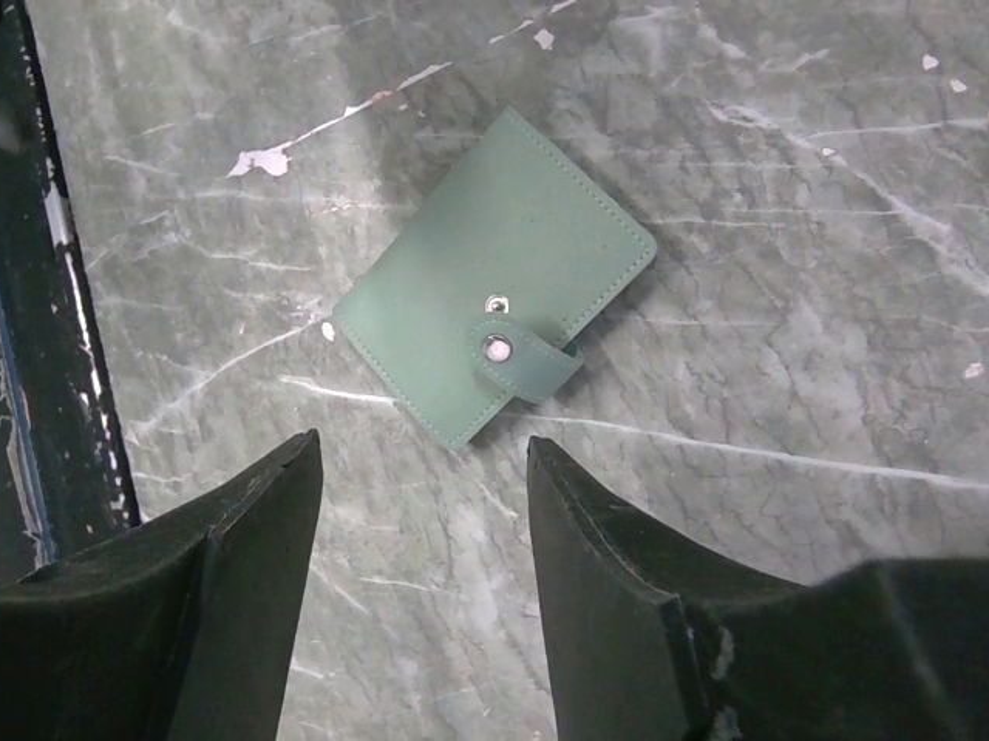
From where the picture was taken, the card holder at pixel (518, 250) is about 9.2 in away.
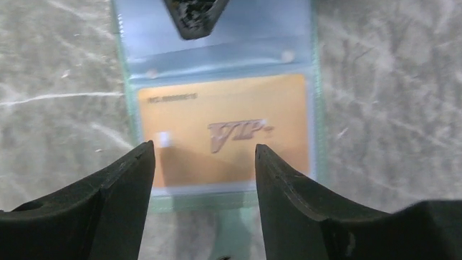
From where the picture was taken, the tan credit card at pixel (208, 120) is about 6.8 in away.
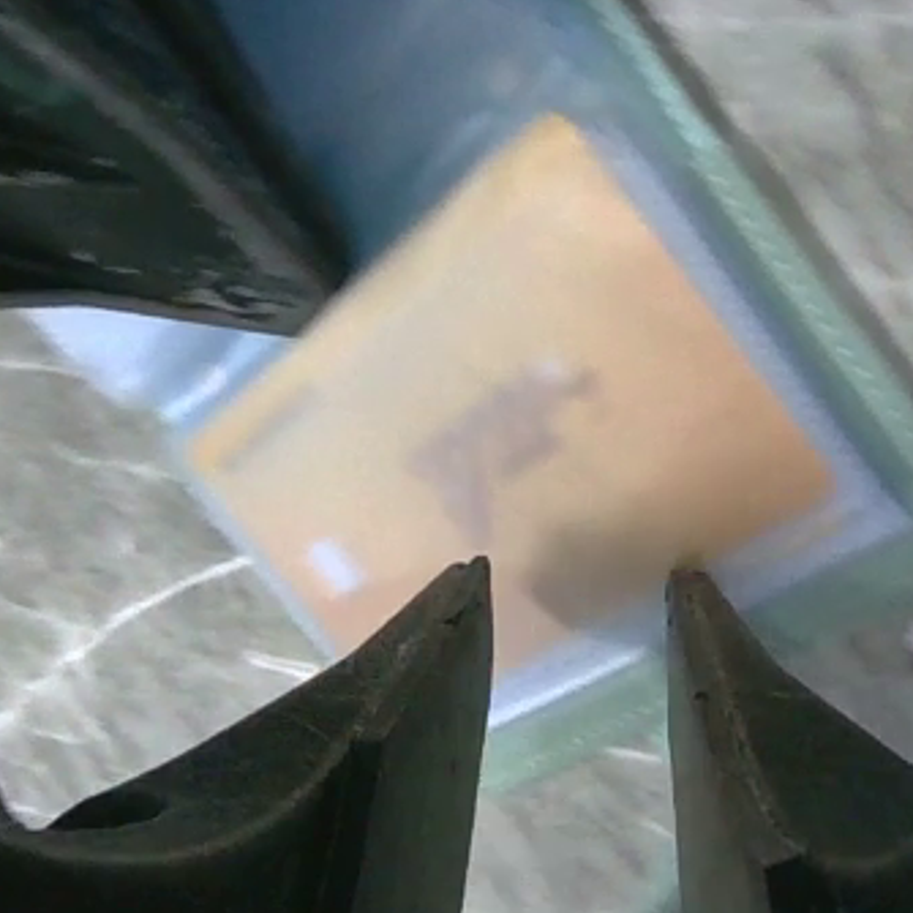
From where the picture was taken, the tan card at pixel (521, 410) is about 6.3 in away.
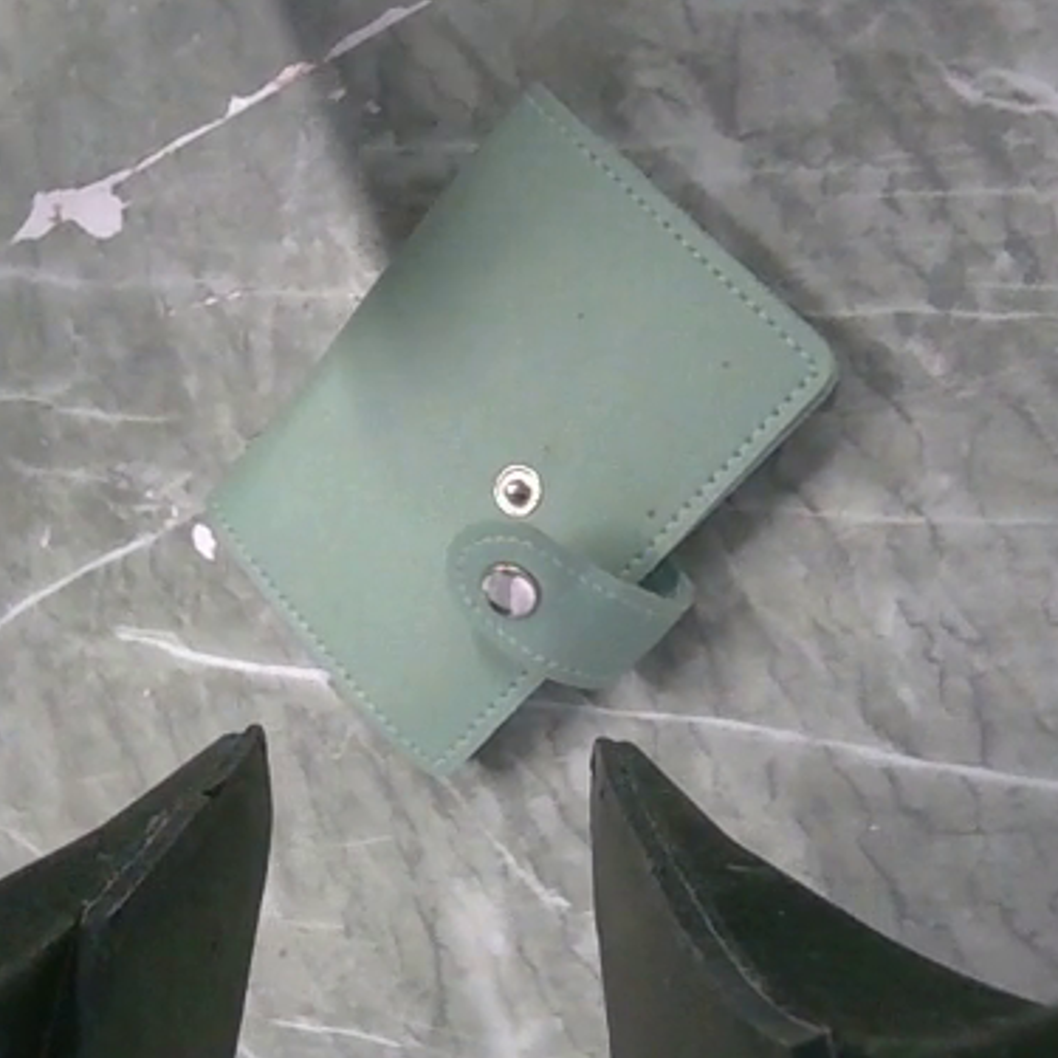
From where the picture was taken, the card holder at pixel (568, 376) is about 8.3 in away.
